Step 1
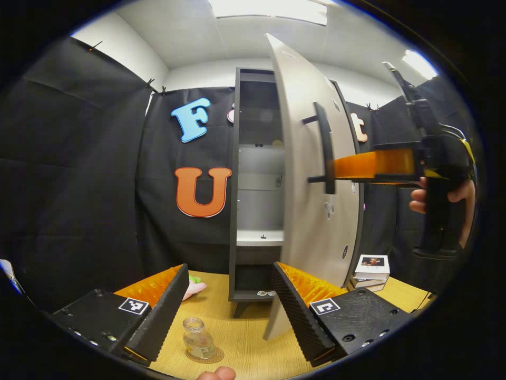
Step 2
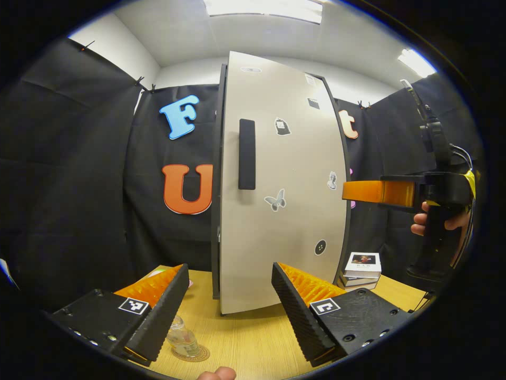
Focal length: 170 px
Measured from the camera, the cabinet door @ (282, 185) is 0.390 m away.
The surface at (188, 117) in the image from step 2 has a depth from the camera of 0.989 m.
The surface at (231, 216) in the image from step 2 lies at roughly 0.338 m from the camera.
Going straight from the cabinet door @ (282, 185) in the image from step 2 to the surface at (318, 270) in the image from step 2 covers 0.330 m.
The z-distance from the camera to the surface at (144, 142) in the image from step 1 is 0.909 m.
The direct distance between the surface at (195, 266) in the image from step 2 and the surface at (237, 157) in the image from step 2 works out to 0.844 m.
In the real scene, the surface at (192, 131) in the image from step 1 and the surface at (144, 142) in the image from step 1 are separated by 0.338 m, point to point.
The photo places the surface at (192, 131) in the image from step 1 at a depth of 1.004 m.
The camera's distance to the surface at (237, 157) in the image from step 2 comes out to 0.348 m.
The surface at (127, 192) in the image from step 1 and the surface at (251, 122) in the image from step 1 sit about 0.830 m from each other.
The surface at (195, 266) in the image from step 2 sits 0.867 m from the camera.
